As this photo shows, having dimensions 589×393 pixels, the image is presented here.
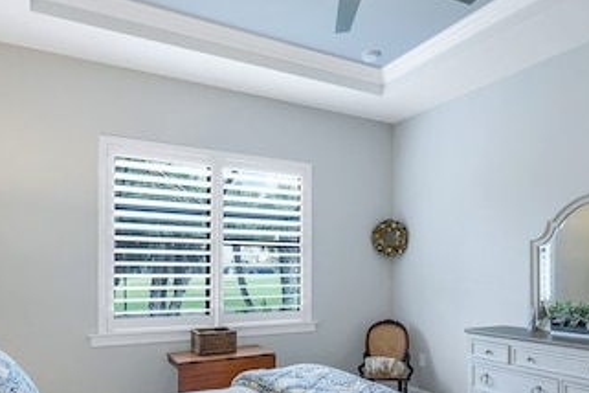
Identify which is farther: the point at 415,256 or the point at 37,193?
the point at 415,256

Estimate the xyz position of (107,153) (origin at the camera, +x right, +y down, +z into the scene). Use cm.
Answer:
(-137, -29, 415)

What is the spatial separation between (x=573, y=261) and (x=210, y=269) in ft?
9.15

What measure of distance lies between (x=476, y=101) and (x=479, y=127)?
23 centimetres

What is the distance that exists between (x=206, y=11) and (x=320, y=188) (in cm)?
182

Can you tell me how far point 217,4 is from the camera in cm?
362

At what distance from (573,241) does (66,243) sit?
3.59m

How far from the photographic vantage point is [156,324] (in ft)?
13.5

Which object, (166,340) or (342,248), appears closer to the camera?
(166,340)

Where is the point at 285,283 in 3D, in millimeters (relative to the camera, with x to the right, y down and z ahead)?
(-71, 799, 4677)

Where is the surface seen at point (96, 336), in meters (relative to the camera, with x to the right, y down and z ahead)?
(-1.44, 1.05, 3.91)

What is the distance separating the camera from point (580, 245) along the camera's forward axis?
3382mm

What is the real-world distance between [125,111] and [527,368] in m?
3.43

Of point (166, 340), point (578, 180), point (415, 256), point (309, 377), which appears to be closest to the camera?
point (309, 377)

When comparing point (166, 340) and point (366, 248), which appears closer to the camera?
point (166, 340)

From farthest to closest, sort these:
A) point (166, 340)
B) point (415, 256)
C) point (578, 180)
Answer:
point (415, 256) > point (166, 340) > point (578, 180)

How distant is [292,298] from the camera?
15.3ft

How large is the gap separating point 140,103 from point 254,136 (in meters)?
0.93

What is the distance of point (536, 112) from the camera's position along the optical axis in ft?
12.7

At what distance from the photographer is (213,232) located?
4414 millimetres

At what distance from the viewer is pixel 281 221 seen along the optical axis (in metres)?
4.72

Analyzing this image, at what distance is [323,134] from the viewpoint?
16.3ft

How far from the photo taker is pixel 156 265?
4.21m
